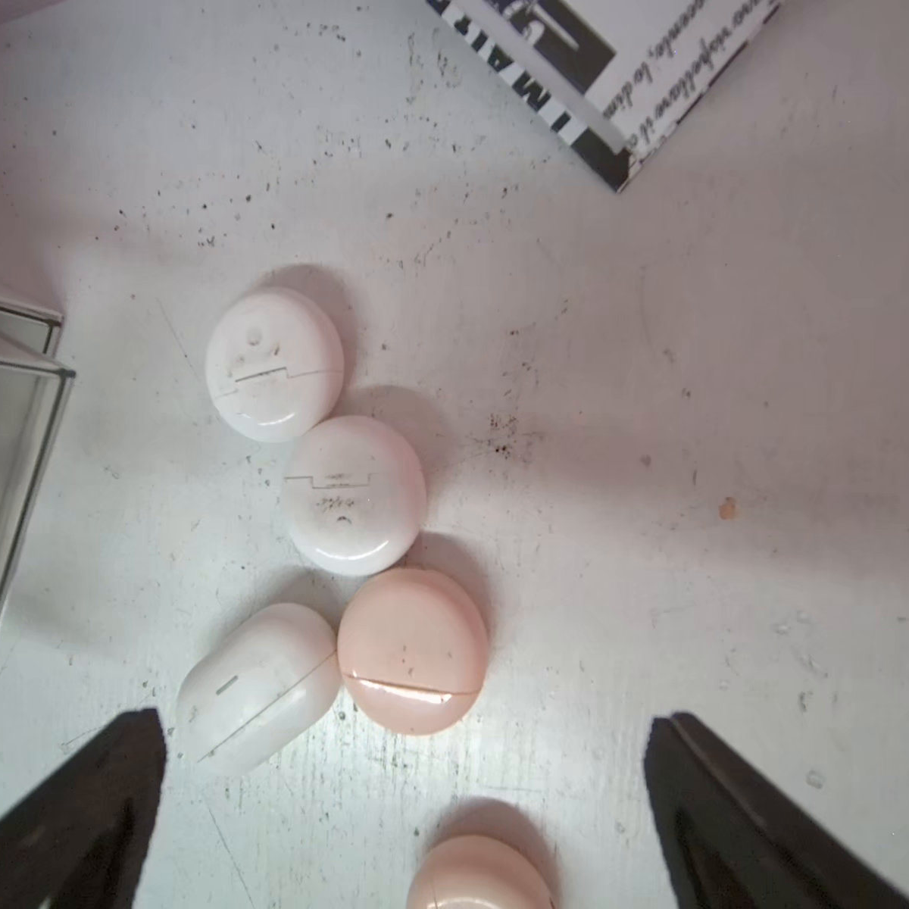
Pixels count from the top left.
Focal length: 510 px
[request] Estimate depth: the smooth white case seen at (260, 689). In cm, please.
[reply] 16.8 cm.
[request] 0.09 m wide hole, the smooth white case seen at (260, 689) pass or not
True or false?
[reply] True.
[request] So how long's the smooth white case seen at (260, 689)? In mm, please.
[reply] 65 mm.
